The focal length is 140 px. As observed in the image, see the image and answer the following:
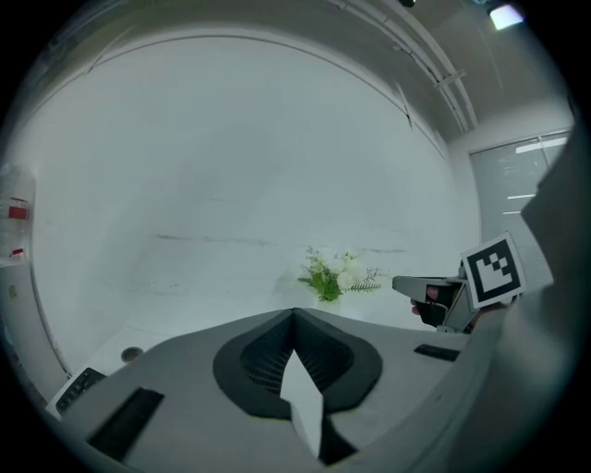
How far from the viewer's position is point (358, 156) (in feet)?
1.891

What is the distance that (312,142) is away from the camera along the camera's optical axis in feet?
1.629

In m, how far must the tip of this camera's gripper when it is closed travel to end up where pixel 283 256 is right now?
0.340

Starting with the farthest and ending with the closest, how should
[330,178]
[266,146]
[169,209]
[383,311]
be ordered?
[383,311]
[330,178]
[266,146]
[169,209]

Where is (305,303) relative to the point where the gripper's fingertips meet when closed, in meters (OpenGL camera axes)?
(0.023, -0.185, -0.356)

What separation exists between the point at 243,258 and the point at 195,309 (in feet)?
0.751

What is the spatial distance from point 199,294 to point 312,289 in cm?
37.0

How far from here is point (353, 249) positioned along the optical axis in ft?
1.772

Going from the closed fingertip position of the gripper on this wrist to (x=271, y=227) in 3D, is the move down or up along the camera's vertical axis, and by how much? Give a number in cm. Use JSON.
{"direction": "up", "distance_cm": 8.2}

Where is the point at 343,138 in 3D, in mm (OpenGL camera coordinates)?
(217, 458, -551)

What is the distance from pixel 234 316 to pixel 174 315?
0.196 m

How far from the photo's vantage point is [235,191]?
402 mm

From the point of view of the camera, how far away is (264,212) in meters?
0.431

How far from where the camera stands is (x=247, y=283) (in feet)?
1.330

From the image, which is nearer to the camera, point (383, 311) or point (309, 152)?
point (309, 152)

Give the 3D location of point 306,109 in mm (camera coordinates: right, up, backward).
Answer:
(44, 568, -492)

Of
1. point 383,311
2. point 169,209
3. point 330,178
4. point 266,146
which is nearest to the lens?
point 169,209

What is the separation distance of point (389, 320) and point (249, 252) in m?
0.810

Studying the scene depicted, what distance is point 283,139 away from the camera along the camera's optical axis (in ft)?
1.502

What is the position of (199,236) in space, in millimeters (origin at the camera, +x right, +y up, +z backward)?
(-288, 2, -363)

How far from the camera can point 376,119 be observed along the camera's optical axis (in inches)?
25.82

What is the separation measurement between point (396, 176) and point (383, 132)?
12.08 inches

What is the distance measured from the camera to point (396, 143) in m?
0.714

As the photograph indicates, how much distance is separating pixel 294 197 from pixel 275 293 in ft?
1.074

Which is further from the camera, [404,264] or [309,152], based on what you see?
[404,264]

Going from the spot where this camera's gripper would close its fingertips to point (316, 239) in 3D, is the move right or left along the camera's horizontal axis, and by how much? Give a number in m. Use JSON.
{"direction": "right", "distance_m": 0.063}

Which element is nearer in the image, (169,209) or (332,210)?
(169,209)
